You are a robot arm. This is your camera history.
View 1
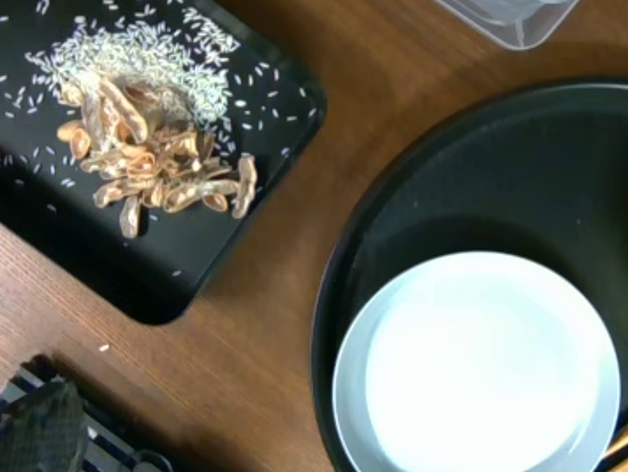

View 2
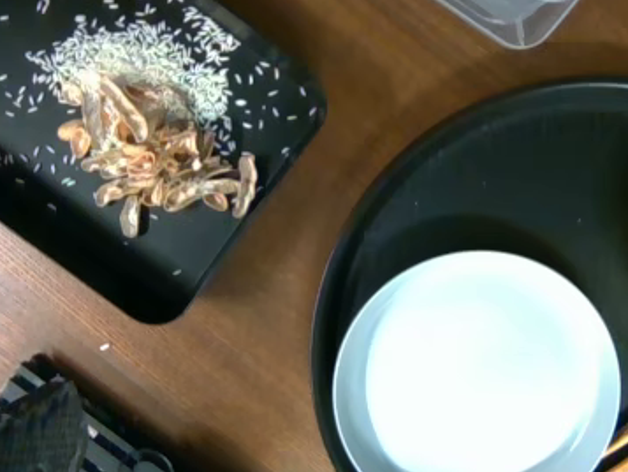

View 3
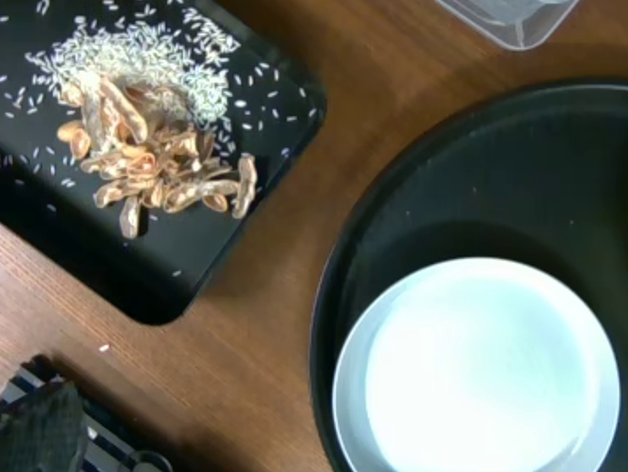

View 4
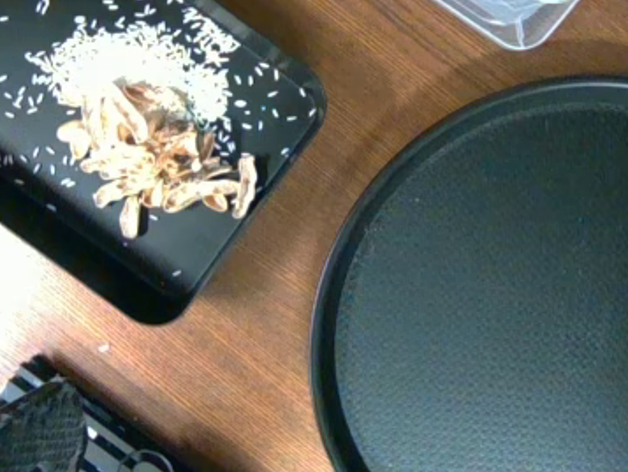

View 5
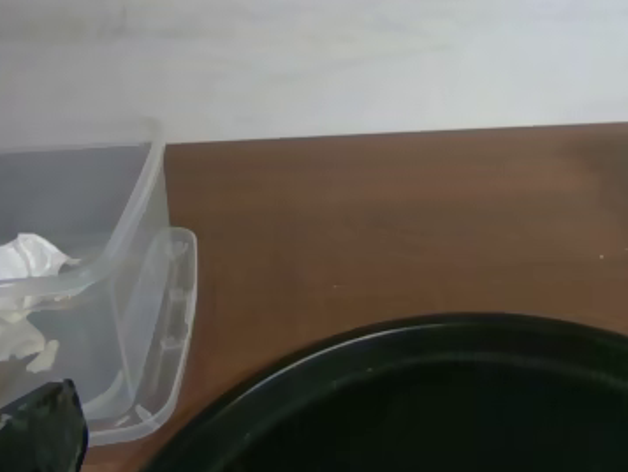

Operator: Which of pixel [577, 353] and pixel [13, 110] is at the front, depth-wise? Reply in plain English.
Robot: That's pixel [577, 353].
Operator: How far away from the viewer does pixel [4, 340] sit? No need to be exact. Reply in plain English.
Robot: Approximately 269 millimeters.
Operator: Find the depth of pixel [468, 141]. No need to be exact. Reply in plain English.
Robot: 598 millimeters, roughly.
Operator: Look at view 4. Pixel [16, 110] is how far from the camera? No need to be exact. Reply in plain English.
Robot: Looks like 397 millimeters.
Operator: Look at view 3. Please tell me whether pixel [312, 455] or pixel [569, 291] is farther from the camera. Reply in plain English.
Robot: Pixel [312, 455], by depth.
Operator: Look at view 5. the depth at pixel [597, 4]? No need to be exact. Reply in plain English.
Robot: Roughly 556 millimeters.
